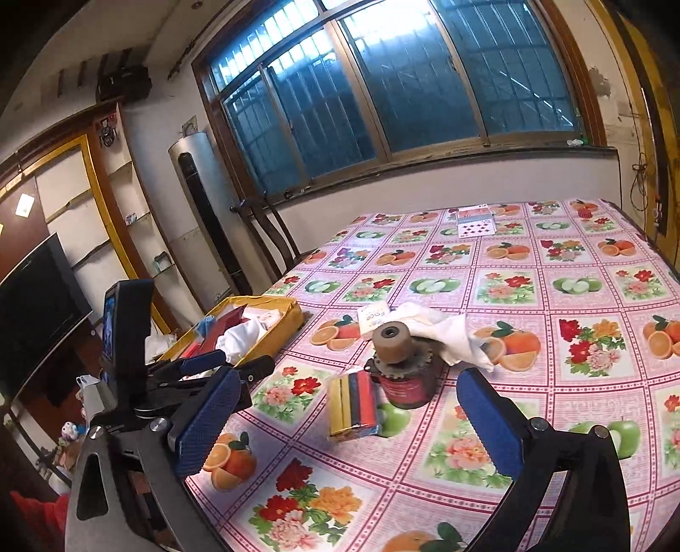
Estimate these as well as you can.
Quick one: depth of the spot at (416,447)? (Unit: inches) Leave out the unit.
8.0

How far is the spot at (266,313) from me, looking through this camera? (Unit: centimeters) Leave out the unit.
47.7

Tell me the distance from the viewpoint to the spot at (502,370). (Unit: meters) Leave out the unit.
0.237

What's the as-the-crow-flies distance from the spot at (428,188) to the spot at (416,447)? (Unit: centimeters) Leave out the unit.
141.3

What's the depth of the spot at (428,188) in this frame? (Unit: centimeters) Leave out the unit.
134.7

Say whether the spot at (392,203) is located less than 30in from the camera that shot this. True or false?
false

